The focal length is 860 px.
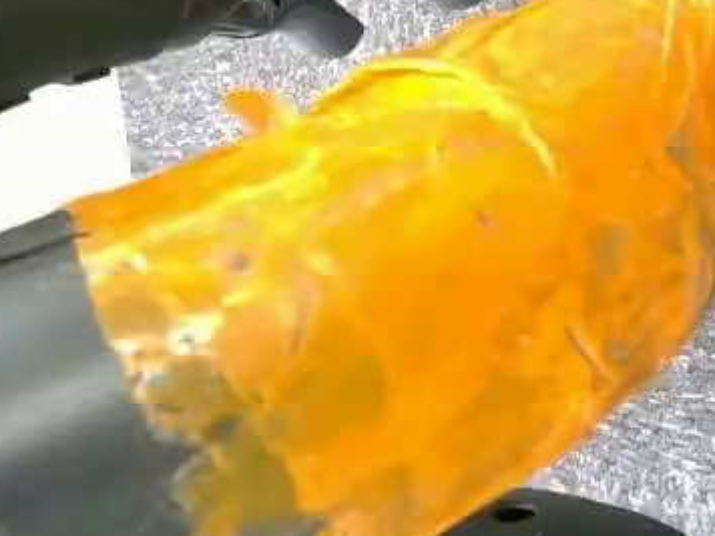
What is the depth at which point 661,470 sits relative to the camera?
687mm

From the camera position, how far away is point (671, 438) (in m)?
0.672

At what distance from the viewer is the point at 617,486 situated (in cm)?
72.6

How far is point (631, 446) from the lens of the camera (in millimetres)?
705
